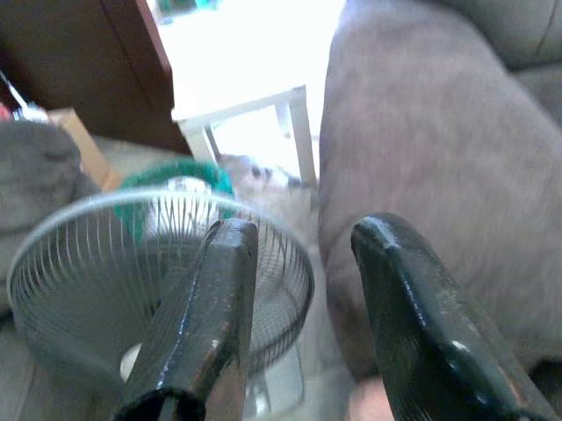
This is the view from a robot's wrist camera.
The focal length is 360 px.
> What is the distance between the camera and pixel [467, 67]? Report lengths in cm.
39.9cm
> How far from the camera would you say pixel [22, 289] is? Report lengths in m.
0.352m
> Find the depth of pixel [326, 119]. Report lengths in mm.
412mm
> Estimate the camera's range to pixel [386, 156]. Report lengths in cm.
29.0cm
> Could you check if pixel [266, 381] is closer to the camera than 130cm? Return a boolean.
true
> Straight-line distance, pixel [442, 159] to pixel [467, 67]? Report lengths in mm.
195mm
